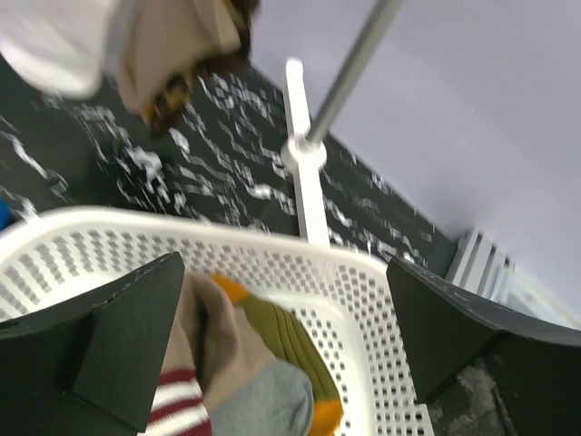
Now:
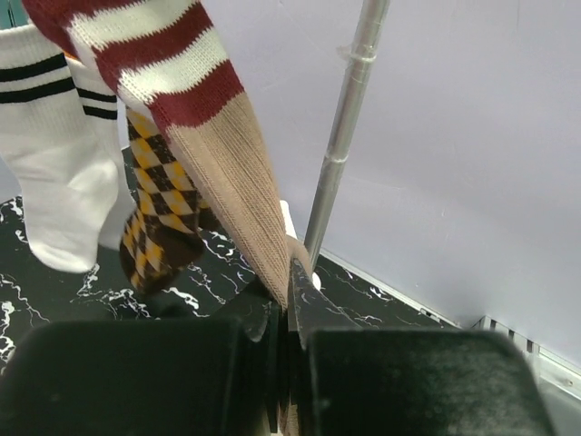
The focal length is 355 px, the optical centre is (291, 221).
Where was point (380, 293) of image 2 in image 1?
[380, 185]
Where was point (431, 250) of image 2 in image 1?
[445, 150]
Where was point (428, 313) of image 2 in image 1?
[422, 215]
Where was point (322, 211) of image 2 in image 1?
[362, 57]
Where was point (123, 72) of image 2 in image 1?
moved
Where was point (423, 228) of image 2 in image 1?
[445, 123]
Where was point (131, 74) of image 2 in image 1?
moved
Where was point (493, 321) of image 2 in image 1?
[480, 235]
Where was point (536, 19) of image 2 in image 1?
out of view
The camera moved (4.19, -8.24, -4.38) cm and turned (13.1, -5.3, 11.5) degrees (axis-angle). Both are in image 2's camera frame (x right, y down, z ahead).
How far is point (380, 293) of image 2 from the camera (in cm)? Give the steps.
Same point in image 1: (380, 185)
Lens distortion: small
Without the rotation = (380, 185) rotated by (-13.1, 5.3, -11.5) degrees = (414, 245)
Shift in y = 245 - 293 = -48 px
Pixels from centre = 245 - 221 = 24 px
Depth = (focal length · move down - pixels from centre · move ahead) / shift = (355 · (-8.24) - 24 · (-4.38)) / (-48) = (-2925.2 - (-105.12)) / (-48) = -2820.08 / (-48) = 58.8 cm
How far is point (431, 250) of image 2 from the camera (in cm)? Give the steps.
Same point in image 1: (445, 150)
Lens distortion: small
Without the rotation = (445, 150) rotated by (-13.1, 5.3, -11.5) degrees = (471, 197)
Shift in y = 197 - 250 = -53 px
Pixels from centre = 197 - 221 = -24 px
Depth = (focal length · move down - pixels from centre · move ahead) / shift = (355 · (-8.24) - (-24) · (-4.38)) / (-53) = (-2925.2 - 105.12) / (-53) = -3030.32 / (-53) = 57.2 cm
